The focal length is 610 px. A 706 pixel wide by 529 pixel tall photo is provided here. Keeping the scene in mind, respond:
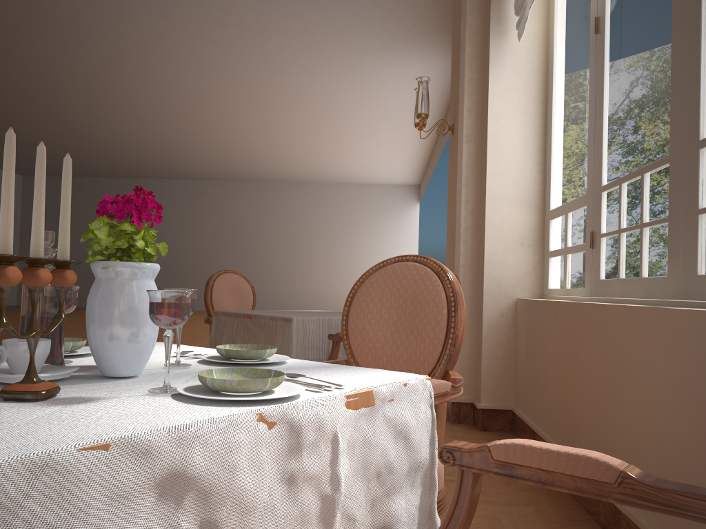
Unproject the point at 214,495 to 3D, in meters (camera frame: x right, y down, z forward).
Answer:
(-0.15, 0.24, 0.67)

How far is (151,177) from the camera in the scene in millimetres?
18439

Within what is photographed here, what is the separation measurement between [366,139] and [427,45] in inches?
201

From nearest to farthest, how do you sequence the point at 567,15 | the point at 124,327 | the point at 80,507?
the point at 80,507, the point at 124,327, the point at 567,15

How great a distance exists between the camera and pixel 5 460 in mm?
501

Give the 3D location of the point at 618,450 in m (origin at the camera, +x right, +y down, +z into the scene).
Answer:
(0.89, 0.60, 2.05)

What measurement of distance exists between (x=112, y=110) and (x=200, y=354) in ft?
37.4

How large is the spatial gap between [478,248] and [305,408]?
3192 mm

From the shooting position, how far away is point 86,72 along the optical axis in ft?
30.6

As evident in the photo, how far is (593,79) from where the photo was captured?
9.35 feet

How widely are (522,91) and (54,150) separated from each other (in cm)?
1421

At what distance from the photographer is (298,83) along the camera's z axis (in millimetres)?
9504

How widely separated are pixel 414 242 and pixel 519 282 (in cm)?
1466

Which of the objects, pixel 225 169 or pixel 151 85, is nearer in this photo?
pixel 151 85

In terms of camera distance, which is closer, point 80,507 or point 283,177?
point 80,507

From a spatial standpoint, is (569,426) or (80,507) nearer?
(80,507)

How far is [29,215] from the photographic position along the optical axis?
18838 mm

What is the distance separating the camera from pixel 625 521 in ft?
6.48

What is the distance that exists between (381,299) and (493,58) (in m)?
2.52

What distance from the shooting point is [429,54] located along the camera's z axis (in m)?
8.18

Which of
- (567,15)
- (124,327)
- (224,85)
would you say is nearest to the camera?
(124,327)

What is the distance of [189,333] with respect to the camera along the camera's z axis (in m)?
10.1

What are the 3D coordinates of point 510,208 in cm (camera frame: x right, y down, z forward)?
(95, -38, 367)
